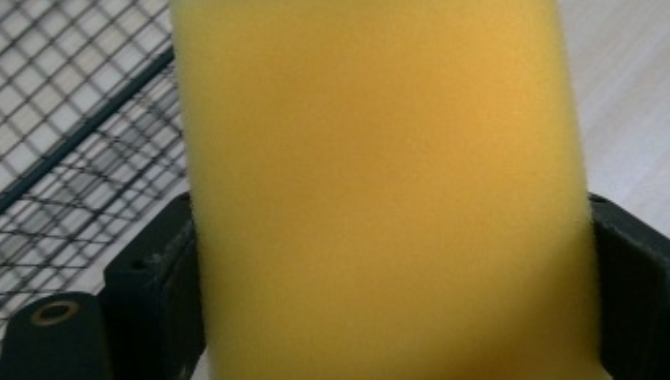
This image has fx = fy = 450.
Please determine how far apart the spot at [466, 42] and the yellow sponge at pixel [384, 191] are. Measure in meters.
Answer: 0.028
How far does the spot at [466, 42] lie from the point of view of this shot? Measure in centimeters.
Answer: 7.3
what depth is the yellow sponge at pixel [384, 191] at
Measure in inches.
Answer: 2.9
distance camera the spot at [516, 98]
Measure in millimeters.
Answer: 74
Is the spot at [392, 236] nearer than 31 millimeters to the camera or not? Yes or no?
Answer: No.
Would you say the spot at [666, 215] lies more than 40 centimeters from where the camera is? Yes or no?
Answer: No.
